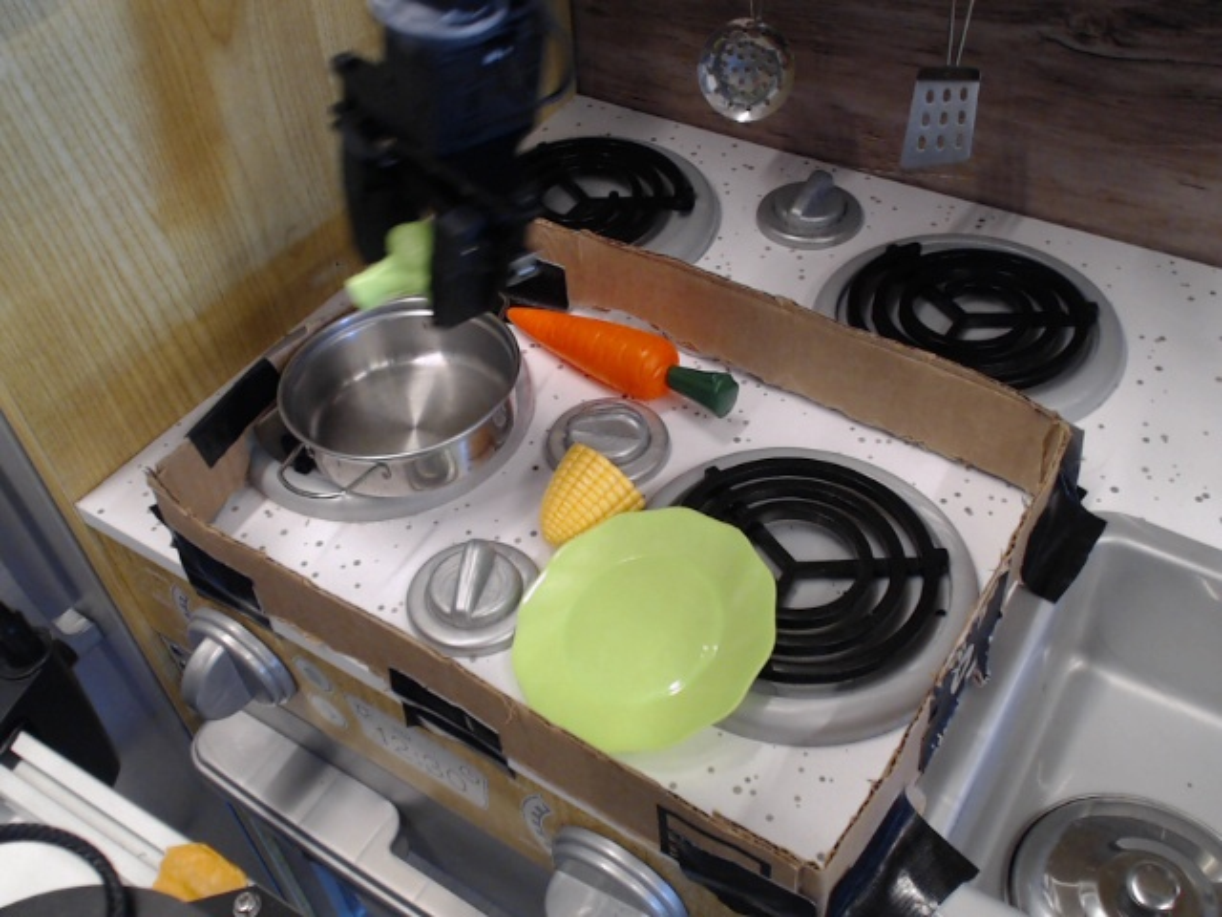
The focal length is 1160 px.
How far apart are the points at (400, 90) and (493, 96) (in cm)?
2.9
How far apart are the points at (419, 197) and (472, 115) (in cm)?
4.1
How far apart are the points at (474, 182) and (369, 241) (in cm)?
7.6
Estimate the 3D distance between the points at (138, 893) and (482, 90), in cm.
24.7
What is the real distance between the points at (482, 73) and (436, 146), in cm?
2.7
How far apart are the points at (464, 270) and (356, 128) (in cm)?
6.7
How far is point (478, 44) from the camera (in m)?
0.343
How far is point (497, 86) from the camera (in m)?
0.369
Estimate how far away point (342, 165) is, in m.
0.409
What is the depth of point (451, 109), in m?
0.362
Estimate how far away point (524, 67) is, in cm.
37.2
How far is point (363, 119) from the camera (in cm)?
40.2
